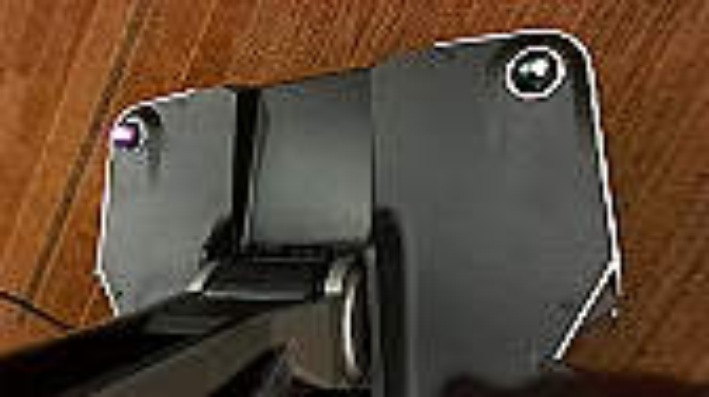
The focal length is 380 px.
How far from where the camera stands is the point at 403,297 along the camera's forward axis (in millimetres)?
389

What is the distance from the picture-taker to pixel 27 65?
0.989m

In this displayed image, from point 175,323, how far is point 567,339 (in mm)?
342

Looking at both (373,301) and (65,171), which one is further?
(65,171)

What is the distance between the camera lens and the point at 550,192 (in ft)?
1.239

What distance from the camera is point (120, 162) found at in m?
0.553

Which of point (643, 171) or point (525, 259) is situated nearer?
point (525, 259)

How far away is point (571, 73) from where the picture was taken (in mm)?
383

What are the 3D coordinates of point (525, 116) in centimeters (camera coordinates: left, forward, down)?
(-17.5, 39.1, -8.4)

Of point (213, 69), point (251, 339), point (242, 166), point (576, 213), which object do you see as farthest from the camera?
point (213, 69)

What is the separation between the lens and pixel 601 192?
36.5cm

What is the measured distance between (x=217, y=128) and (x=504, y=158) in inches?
14.27

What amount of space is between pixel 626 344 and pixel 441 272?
1.337 ft

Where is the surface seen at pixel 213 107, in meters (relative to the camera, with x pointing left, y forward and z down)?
(0.192, 0.521, -0.124)

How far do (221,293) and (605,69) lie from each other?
648 millimetres

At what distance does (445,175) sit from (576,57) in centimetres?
17.4

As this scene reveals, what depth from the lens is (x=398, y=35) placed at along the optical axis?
705 millimetres

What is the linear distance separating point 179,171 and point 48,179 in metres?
0.691

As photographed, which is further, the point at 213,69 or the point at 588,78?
the point at 213,69

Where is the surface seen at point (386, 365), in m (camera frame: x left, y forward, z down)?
(-0.032, 0.379, 0.166)

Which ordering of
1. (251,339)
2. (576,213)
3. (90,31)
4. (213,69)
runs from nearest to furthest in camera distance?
(251,339)
(576,213)
(213,69)
(90,31)

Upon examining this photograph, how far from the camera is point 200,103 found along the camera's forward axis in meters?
0.528

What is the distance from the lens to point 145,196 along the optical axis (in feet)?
1.749
